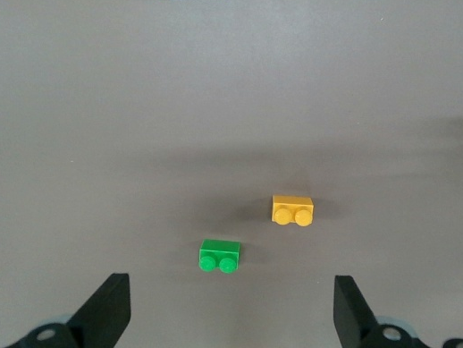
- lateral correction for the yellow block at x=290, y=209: right
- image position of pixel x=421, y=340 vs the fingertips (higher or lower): lower
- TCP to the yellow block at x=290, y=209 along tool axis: 363 millimetres
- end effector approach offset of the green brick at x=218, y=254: 376 millimetres
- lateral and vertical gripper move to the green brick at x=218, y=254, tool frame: 50 millimetres left / 135 millimetres down
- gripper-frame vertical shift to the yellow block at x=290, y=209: 59 millimetres down
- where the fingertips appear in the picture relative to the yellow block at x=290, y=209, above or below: below
